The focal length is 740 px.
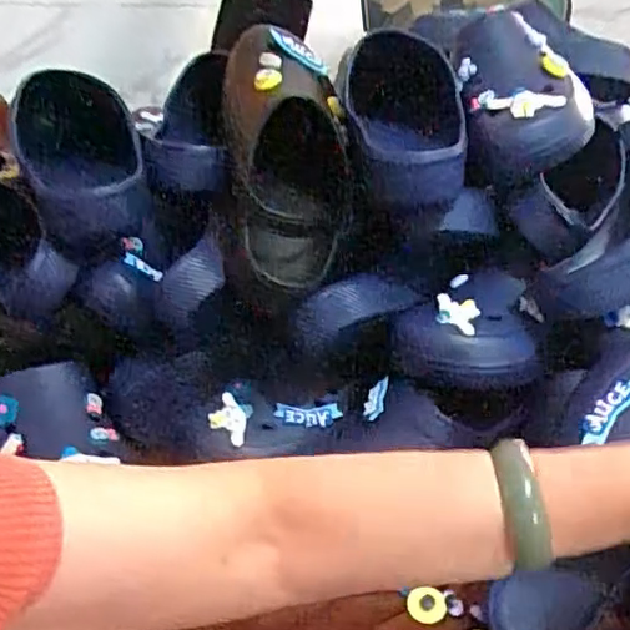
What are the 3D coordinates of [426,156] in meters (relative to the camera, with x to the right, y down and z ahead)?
(0.087, -0.122, 0.582)

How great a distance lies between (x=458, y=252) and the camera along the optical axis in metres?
0.67

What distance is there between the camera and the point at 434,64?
0.67 m

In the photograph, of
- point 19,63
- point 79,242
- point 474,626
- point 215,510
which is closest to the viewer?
point 215,510

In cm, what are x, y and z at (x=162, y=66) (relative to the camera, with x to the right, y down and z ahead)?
(-46.7, -76.5, 241.0)

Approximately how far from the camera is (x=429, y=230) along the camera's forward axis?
0.65 meters

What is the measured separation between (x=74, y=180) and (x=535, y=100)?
40.1 centimetres

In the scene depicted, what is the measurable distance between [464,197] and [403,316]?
114 millimetres

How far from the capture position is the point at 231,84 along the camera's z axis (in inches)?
25.98

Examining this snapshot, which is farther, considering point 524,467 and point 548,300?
point 548,300

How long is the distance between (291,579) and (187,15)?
222.7 cm

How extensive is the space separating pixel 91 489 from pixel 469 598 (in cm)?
35.9

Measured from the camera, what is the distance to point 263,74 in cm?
66.2

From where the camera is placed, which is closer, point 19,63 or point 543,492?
point 543,492

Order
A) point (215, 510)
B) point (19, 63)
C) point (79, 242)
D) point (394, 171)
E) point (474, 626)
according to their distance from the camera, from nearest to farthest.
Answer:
point (215, 510) < point (474, 626) < point (394, 171) < point (79, 242) < point (19, 63)

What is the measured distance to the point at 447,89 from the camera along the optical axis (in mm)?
686

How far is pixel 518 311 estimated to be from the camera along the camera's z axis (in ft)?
2.12

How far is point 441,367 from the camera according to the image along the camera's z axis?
0.65 meters

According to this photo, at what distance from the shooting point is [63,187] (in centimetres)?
68.0

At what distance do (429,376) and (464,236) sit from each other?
12.7 centimetres

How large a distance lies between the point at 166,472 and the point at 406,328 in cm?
33.0

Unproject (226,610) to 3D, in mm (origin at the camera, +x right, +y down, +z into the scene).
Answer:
(-43, 144, 357)

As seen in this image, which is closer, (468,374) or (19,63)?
(468,374)
